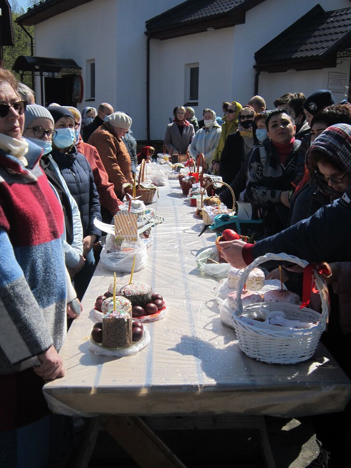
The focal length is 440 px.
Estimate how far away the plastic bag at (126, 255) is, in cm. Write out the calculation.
Opposite edges: (100, 256), (147, 255)
Physical span ≈ 28.0 cm
Span in the image = √((147 - 100)² + (256 - 255)²) = 47 px
Depth = focal length × physical span / span in the image = 440 × 28.0 / 47 = 262.1 cm
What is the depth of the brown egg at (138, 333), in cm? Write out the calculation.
Opposite edges: (137, 327), (137, 341)
Physical span ≈ 5.6 cm
Span in the image = 341 - 327 = 14 px
Depth = focal length × physical span / span in the image = 440 × 5.6 / 14 = 176.0 cm
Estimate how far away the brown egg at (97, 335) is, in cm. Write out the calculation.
Opposite edges: (96, 327), (96, 343)
Physical span ≈ 5.8 cm
Span in the image = 343 - 327 = 16 px
Depth = focal length × physical span / span in the image = 440 × 5.8 / 16 = 159.5 cm
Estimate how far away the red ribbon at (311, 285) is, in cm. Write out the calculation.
Opposite edges: (328, 267), (300, 306)
Physical span ≈ 17.4 cm
Span in the image = √((328 - 300)² + (306 - 267)²) = 48 px
Depth = focal length × physical span / span in the image = 440 × 17.4 / 48 = 159.5 cm
